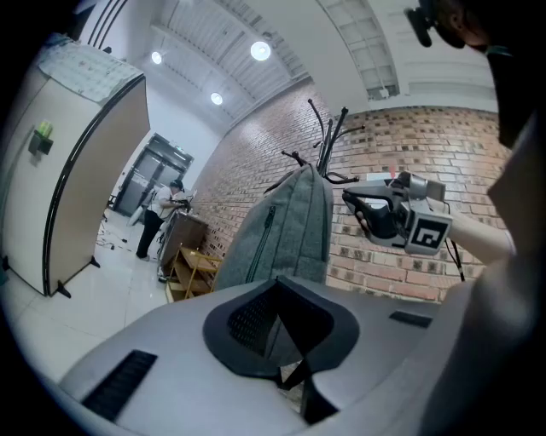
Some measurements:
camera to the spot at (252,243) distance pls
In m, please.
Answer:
0.23
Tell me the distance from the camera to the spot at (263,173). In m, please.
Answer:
1.47
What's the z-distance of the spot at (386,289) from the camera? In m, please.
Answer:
0.42
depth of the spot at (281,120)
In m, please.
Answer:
1.86
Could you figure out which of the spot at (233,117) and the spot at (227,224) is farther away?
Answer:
spot at (233,117)
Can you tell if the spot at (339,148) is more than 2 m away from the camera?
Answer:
no
